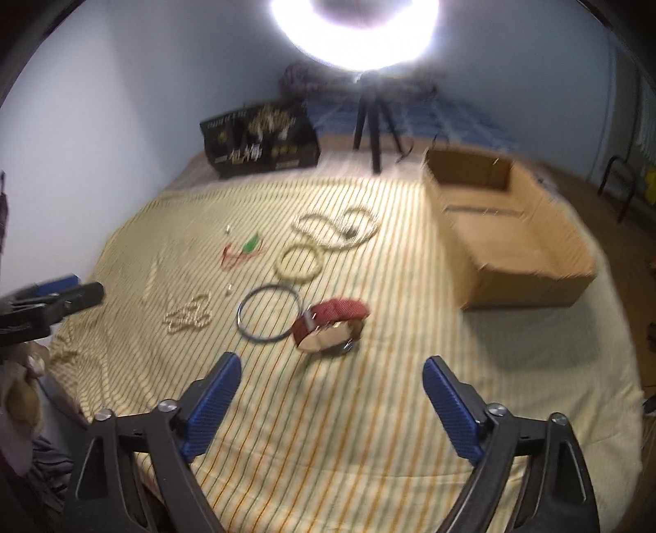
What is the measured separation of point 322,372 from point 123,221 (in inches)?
23.45

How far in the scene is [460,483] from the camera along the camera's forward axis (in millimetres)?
127

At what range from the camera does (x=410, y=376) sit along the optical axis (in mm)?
192

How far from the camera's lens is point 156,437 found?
49 mm

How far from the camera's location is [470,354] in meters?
0.193

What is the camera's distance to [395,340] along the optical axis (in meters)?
0.215

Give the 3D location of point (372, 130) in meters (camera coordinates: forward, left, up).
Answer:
(0.395, -0.076, 0.282)

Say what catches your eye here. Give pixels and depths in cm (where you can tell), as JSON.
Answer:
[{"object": "open cardboard box", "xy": [509, 238], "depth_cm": 26.8}, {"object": "bangle", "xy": [269, 312]}, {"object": "watch", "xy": [330, 328], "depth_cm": 19.0}]

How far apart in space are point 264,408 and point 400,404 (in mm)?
112

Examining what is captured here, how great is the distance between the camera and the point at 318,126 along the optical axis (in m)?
0.707

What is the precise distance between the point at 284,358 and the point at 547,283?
0.822ft

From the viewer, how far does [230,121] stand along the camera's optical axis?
0.406m

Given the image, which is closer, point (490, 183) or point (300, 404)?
point (300, 404)

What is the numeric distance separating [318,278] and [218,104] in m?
0.816

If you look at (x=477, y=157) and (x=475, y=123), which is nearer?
(x=477, y=157)

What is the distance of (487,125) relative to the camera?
0.718m

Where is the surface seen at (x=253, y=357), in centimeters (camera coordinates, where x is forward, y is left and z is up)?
(22.2, 7.1, -6.7)

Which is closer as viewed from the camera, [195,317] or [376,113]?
[195,317]
